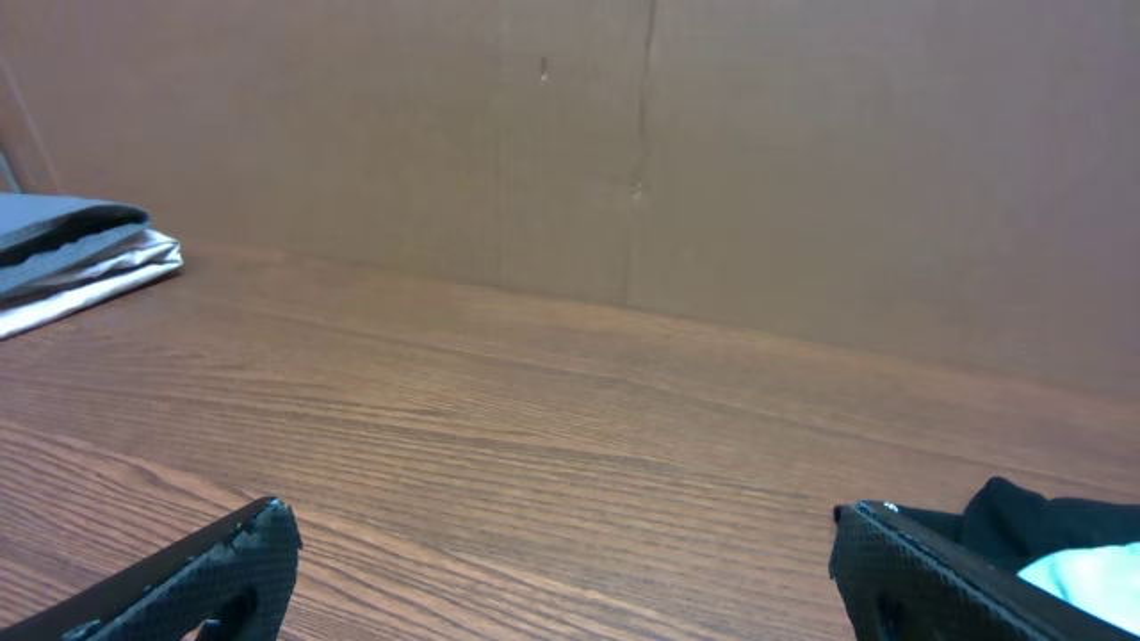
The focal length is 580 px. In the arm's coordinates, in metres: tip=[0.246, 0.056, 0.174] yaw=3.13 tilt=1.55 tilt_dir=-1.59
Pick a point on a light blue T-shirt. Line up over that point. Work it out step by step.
Light blue T-shirt: pixel (1087, 574)
Where the gripper would land: below the image
Offset right in the image ≈ 0.278 m
Offset up in the image ≈ 0.139 m
Image right, in the arm's axes = (cos(yaw), sin(yaw)) = (cos(3.13), sin(3.13)) = (-1.000, 0.012)
Image up, in the arm's axes = (-sin(yaw), cos(yaw)) = (-0.012, -1.000)
Move = offset right * image right + offset up * image up = 0.278 * (-1.000, 0.012) + 0.139 * (-0.012, -1.000) = (-0.280, -0.136) m
Goal = tip + move = (0.246, 0.056) + (-0.280, -0.136) = (-0.034, -0.080) m
Distance to move = sqrt((-0.280)^2 + (-0.136)^2) = 0.311 m
Lined up to begin with (within 0.02 m)? 0.311 >= 0.02, so no
